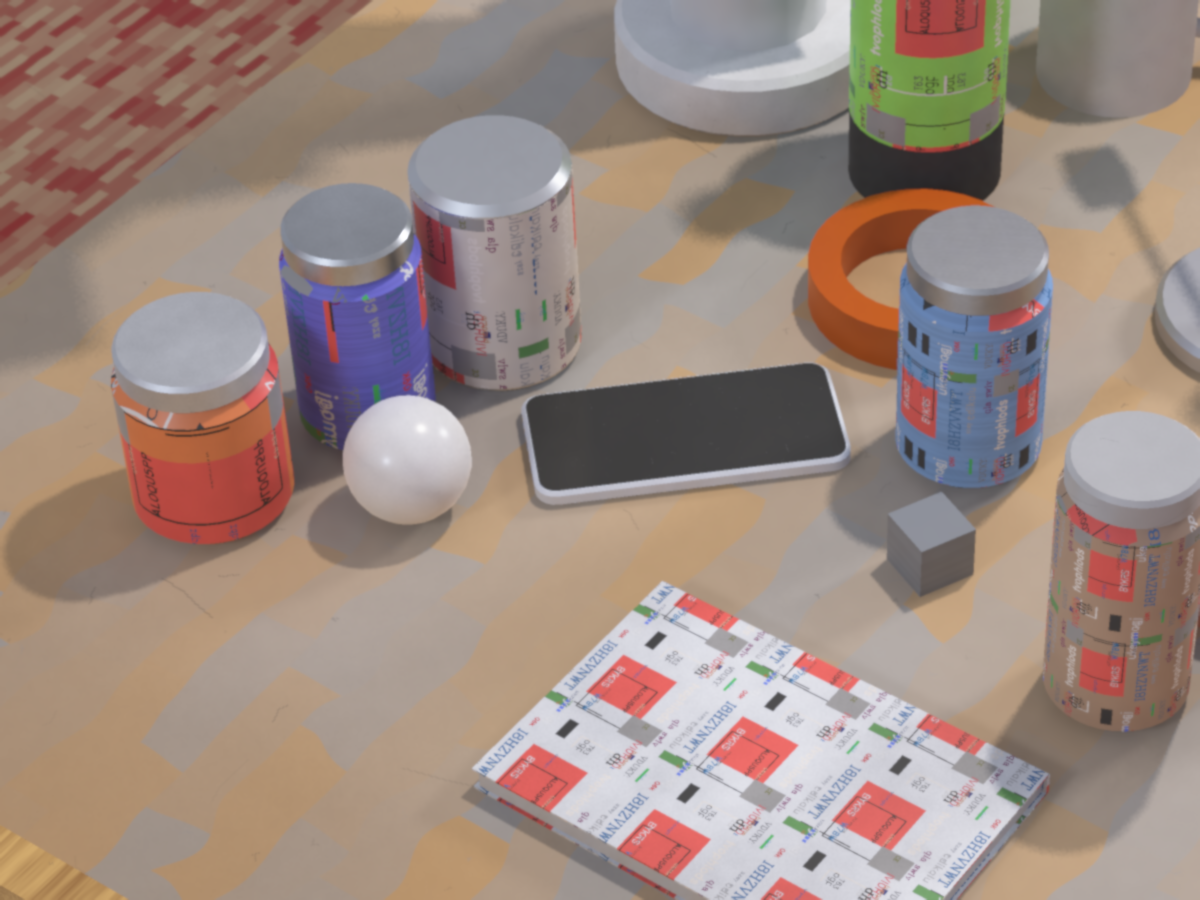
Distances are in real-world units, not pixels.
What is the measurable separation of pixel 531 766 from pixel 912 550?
0.195 meters

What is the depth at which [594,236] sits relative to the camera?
1.600 metres

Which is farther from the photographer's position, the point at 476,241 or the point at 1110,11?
the point at 1110,11

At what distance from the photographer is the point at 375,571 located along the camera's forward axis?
1.434m

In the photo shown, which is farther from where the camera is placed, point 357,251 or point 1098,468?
point 357,251

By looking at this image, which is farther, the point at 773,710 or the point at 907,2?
the point at 907,2

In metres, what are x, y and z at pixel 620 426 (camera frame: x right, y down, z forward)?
(0.009, -0.011, 1.485)

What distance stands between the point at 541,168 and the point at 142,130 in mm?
1800

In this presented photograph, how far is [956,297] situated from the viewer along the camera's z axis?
1382mm

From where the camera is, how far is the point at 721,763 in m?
1.327

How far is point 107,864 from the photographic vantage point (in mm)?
1316

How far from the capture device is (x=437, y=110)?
168.2 centimetres

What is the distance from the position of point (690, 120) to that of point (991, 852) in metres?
0.492

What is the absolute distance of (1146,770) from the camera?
52.41 inches

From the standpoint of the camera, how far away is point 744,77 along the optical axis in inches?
64.29

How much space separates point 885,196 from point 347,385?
0.292m

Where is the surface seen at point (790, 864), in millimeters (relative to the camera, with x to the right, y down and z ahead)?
(75, 163, 1287)
